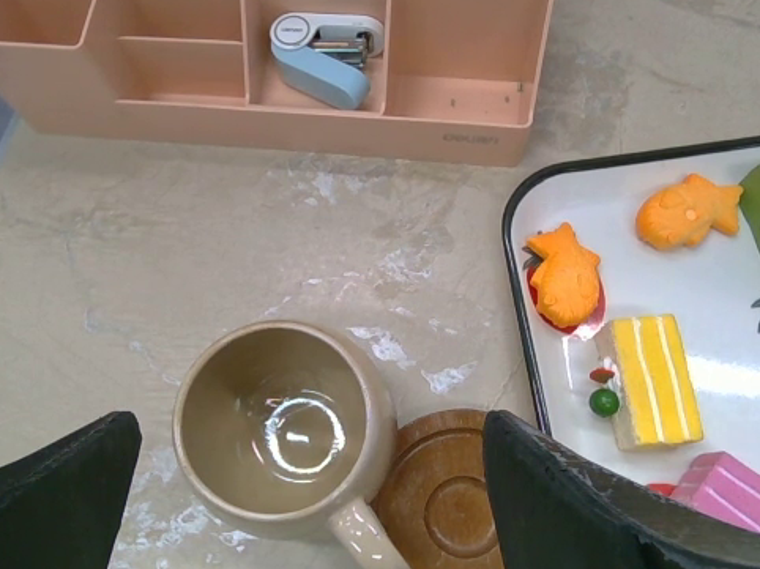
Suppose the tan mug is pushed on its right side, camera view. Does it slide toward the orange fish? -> no
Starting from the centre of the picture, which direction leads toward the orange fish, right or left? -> right
